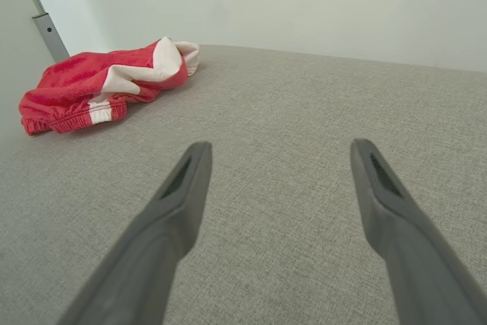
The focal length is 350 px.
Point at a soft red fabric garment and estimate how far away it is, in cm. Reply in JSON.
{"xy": [86, 89], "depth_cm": 34.2}
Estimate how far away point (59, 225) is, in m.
0.258
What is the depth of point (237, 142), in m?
0.289
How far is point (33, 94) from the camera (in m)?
0.340
